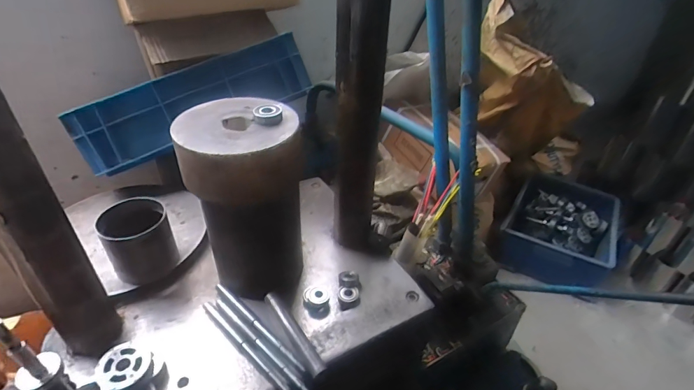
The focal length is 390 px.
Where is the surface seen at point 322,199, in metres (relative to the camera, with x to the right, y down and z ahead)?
(-0.046, 0.009, 0.748)

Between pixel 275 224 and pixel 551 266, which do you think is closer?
pixel 275 224

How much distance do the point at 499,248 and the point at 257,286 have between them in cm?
90.7

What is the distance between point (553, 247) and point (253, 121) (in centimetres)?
96.8

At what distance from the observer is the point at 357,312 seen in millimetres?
559

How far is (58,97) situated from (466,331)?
959 millimetres

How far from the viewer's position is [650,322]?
41.90 inches

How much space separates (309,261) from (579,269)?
0.830m

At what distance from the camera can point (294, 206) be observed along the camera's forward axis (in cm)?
54.8

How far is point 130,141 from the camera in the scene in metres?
0.674

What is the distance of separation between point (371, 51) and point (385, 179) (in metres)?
0.429

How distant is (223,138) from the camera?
0.436 m

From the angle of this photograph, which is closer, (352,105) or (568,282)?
(352,105)

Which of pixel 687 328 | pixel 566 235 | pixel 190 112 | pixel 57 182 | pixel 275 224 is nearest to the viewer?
pixel 190 112

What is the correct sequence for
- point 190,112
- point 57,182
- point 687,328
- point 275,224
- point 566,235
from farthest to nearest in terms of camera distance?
point 566,235 → point 687,328 → point 57,182 → point 275,224 → point 190,112

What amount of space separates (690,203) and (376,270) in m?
0.999

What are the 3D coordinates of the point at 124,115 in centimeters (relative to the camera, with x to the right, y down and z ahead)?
(-37.7, -13.5, 66.3)

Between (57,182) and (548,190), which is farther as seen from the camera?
(548,190)

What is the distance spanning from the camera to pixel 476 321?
0.755 metres

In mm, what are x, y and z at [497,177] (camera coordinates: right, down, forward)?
(440, -52, 1144)

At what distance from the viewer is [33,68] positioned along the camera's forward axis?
78.0 centimetres

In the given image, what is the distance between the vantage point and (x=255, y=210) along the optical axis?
0.491 m

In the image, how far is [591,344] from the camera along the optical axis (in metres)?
0.993
